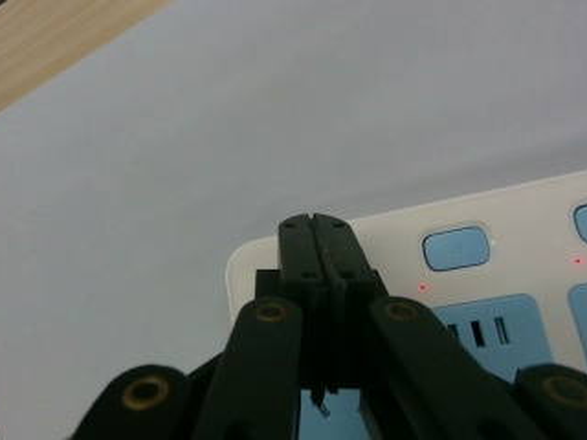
Query: Find a blue switch and give the pixel.
Result: (x=455, y=248)
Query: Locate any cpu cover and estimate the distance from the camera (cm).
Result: Cpu cover not visible
